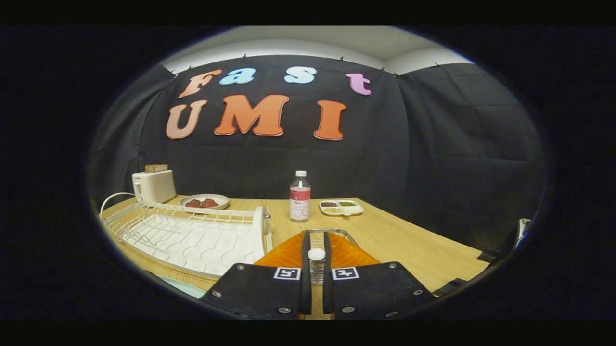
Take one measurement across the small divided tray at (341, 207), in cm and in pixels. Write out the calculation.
Physical size ~ 16.7 cm
Opposite edges: (319, 208), (363, 208)
Size in the image = 363 - 319 = 44 px
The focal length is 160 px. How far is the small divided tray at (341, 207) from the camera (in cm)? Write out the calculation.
Distance = focal length * physical size / size in the image = 160 * 16.7 / 44 = 60.7 cm
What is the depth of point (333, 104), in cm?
71.6
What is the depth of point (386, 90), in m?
0.768
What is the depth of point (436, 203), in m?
0.643
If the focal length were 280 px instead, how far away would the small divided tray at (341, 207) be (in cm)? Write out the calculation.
Distance = focal length * physical size / size in the image = 280 * 16.7 / 44 = 106.3 cm
